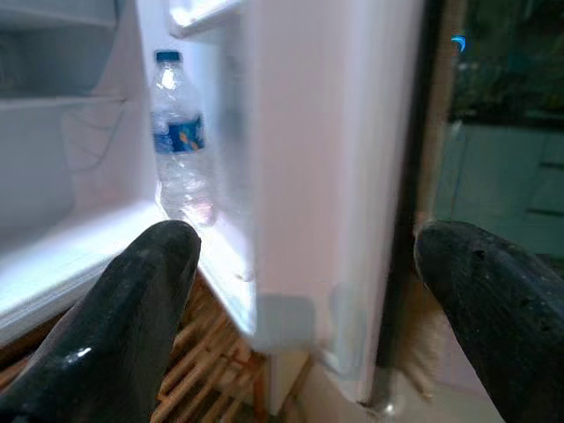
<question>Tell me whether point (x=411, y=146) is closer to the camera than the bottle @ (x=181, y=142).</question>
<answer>Yes</answer>
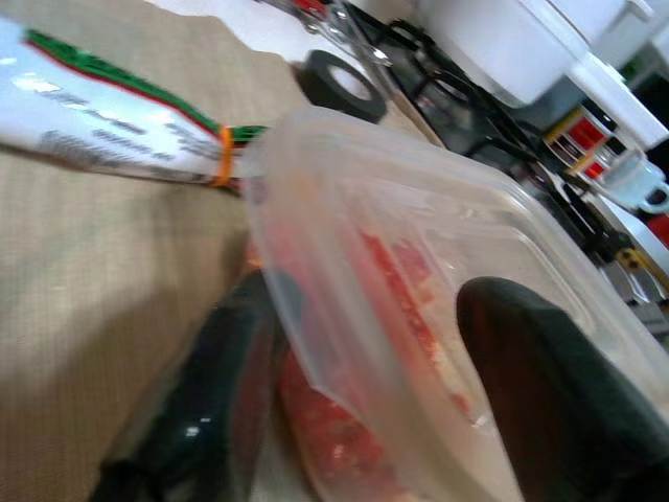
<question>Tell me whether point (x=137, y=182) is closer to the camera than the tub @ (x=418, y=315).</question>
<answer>No</answer>
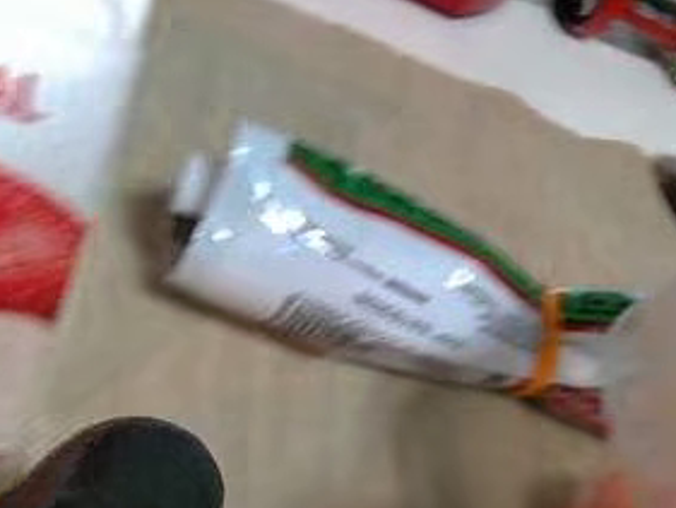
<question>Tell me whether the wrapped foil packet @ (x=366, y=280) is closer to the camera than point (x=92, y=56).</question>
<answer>No</answer>
